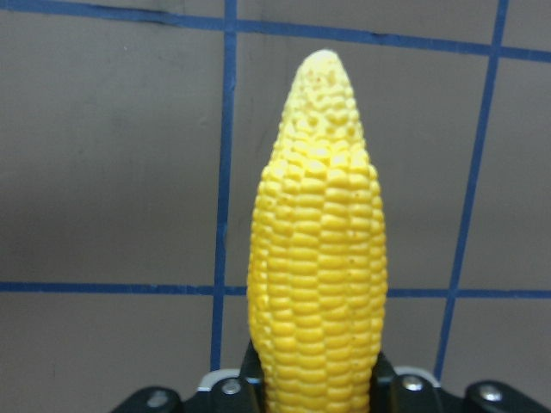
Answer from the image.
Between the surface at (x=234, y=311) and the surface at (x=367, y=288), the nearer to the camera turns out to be the surface at (x=367, y=288).
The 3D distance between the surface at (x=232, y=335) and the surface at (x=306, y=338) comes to 0.297 metres.
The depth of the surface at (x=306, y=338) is 0.112 metres.
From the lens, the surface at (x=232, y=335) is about 0.389 metres away.
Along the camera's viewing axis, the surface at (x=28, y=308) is 0.361 metres out.
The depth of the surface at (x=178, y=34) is 0.326 metres.
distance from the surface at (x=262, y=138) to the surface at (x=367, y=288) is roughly 0.256 metres
